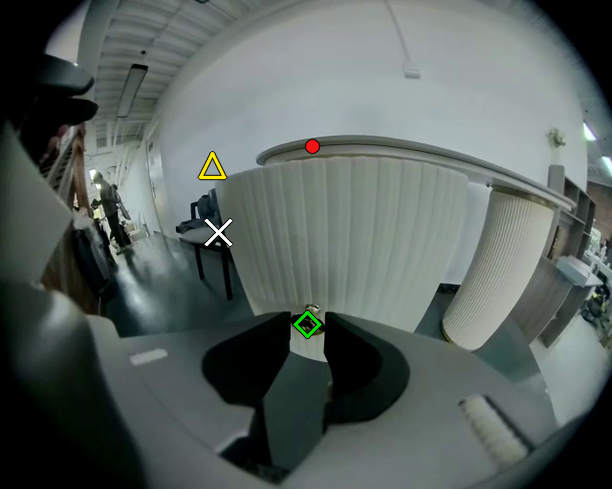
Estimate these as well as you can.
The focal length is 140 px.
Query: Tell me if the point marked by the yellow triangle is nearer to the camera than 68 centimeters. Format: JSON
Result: {"estimate": false}
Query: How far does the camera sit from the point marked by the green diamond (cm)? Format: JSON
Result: {"estimate_cm": 9.6}
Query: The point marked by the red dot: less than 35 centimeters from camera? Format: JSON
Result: {"estimate": true}
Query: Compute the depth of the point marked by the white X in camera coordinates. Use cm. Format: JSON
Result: {"estimate_cm": 78.0}
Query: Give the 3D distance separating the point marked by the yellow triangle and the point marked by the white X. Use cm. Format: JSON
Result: {"estimate_cm": 78.0}
